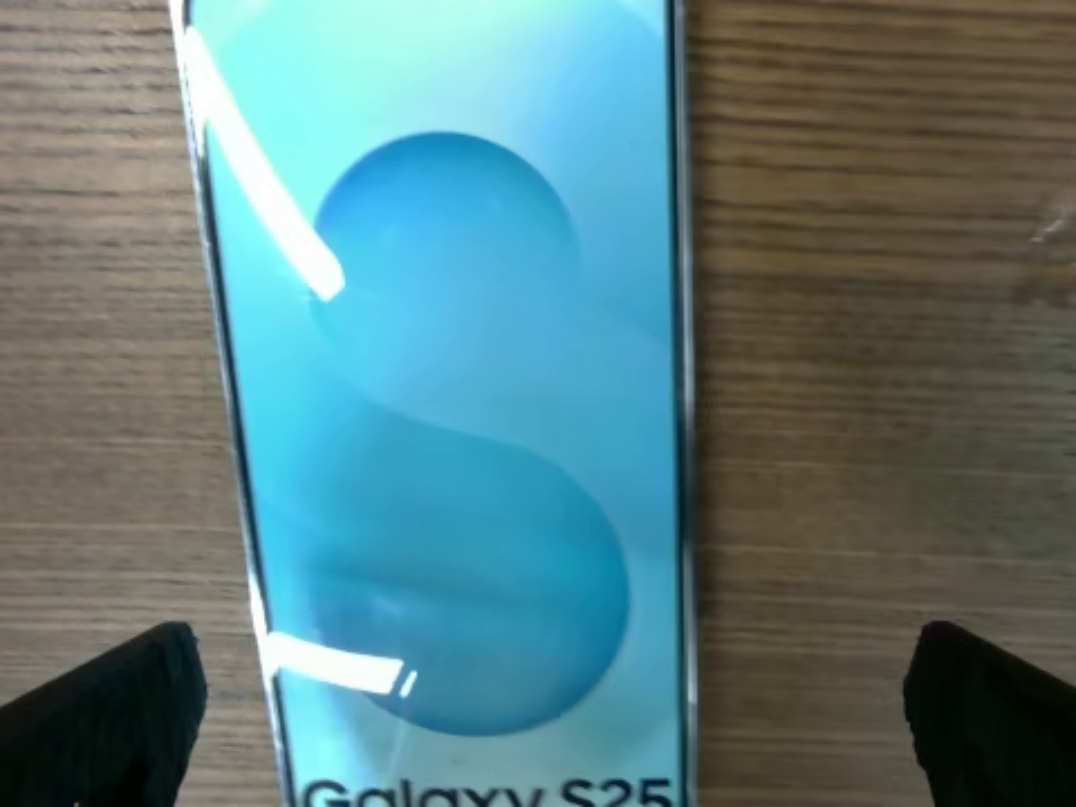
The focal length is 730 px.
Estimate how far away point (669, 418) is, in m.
0.12
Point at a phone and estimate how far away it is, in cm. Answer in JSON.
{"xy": [438, 142], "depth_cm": 10.7}
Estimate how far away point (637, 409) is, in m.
0.12
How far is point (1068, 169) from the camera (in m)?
0.11
